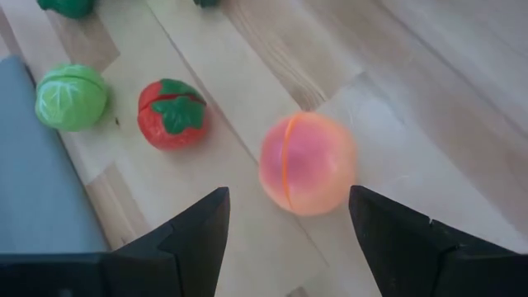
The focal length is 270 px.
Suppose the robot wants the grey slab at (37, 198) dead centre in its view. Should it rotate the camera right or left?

left

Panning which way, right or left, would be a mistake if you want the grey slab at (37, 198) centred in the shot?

right

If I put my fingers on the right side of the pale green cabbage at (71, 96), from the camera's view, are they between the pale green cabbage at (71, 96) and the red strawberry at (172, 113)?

yes

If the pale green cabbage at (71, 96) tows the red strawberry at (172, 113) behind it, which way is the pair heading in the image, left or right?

left

